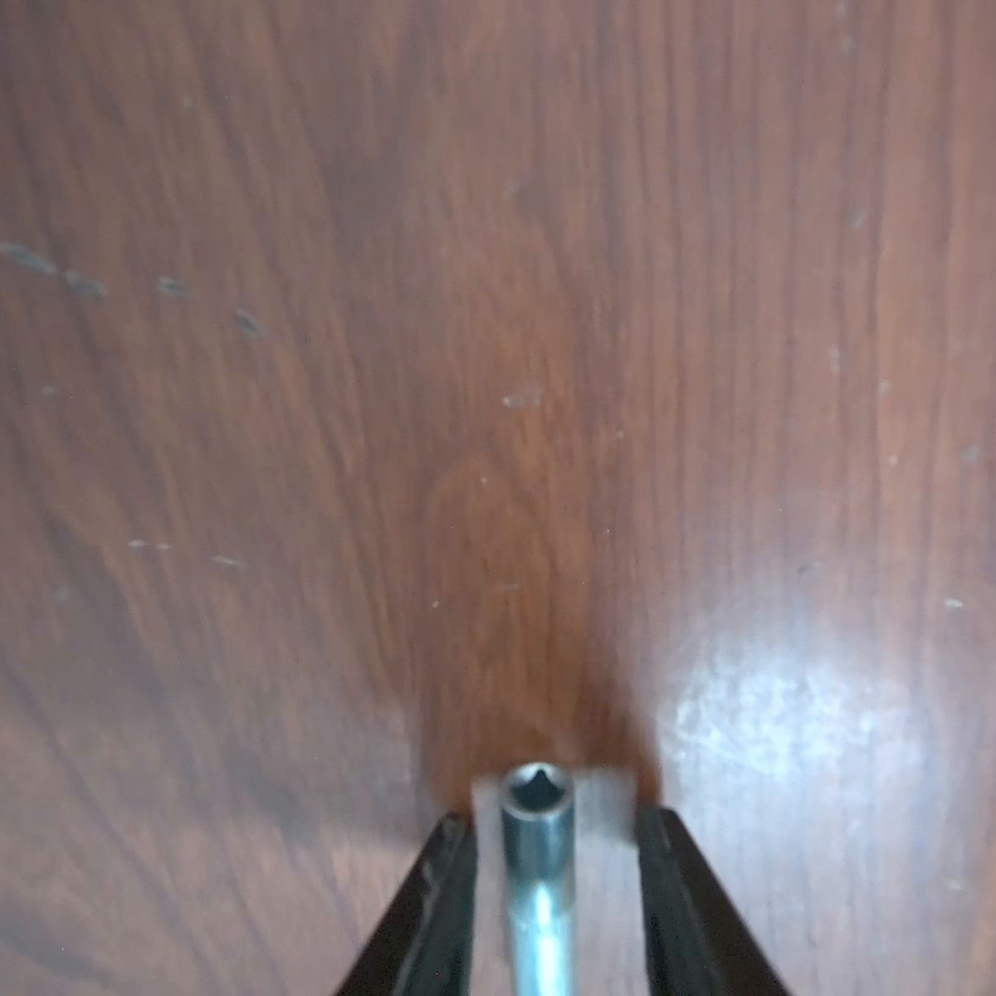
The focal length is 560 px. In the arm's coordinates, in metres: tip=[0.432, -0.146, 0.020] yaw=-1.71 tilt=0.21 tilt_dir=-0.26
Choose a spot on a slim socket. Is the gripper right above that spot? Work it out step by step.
Slim socket: at (536, 828)
Going straight down, the gripper lands at: (567, 818)
Offset right in the picture ≈ -0.005 m
Offset up in the picture ≈ 0.003 m
Picture right, in the arm's axes = (cos(yaw), sin(yaw)) = (cos(-1.71), sin(-1.71)) = (-0.139, -0.990)
Picture up, in the arm's axes = (-sin(yaw), cos(yaw)) = (0.990, -0.139)
Move = offset right × picture right + offset up × picture up = -0.005 × (-0.139, -0.990) + 0.003 × (0.990, -0.139) = (0.004, 0.005) m
New position = tip + move = (0.432, -0.146) + (0.004, 0.005) = (0.436, -0.141) m
Distance to move = √(0.004² + 0.005²) = 0.006 m
Lined up (within 0.02 m)? 0.006 < 0.02, so yes
